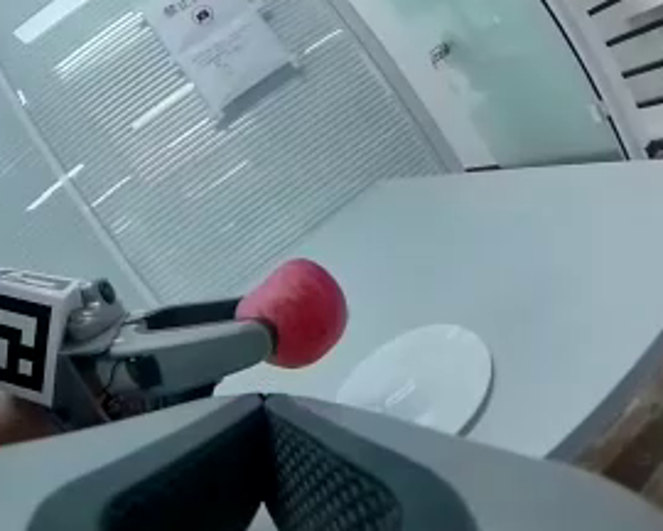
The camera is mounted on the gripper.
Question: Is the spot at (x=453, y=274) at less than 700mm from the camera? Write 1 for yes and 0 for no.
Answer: 1

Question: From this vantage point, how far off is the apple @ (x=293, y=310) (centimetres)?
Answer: approximately 22.9cm

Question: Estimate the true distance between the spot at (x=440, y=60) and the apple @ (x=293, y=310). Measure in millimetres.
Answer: approximately 2072mm

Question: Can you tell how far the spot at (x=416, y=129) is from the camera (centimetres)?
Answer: approximately 125.8cm

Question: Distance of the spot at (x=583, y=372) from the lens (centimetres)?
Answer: approximately 23.6cm

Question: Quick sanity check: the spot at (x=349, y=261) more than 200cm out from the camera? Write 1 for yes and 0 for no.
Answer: 0

